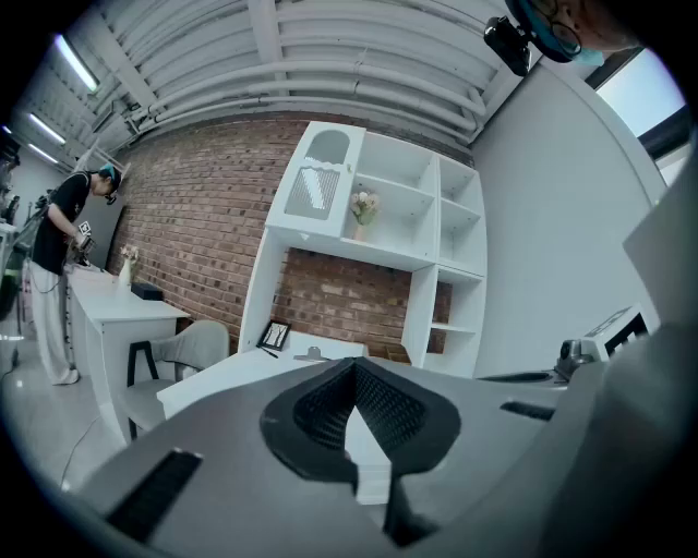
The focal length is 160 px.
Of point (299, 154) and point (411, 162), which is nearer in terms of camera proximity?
point (299, 154)

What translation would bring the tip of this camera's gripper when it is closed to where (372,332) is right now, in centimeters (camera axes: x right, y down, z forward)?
(11.6, 25.4, 77.6)

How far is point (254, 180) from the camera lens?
943 mm

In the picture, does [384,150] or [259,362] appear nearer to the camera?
[259,362]

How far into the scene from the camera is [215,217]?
89.2cm

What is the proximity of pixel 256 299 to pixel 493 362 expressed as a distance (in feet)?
3.850

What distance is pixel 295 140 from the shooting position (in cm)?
100.3

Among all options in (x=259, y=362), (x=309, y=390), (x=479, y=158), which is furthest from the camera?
(x=479, y=158)

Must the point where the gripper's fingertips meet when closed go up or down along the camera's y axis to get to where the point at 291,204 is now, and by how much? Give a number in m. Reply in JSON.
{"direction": "up", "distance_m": 0.350}

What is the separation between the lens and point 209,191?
909mm

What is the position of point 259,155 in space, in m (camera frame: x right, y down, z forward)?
(-0.680, -0.917, 0.969)

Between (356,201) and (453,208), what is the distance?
1.688ft

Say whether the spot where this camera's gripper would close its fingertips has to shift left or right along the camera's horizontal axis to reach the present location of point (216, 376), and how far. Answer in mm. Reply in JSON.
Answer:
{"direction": "left", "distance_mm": 381}

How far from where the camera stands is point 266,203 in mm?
929

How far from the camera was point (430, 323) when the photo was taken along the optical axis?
23.77 inches

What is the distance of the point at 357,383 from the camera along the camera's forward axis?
0.325 ft

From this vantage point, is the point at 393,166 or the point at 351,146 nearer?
the point at 351,146

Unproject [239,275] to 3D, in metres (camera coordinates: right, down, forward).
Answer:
(-0.653, -0.016, 0.865)

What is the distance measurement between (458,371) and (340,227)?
0.880 m

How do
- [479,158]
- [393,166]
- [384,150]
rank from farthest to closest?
[479,158] → [393,166] → [384,150]

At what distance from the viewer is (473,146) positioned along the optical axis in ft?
3.386

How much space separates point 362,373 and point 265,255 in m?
0.656

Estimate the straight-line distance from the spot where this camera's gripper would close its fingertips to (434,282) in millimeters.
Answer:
621

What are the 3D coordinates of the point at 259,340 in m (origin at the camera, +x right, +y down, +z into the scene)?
(-0.422, 0.292, 0.680)

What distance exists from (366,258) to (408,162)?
26.08 inches

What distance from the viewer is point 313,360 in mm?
655

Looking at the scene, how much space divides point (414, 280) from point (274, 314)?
0.778 metres
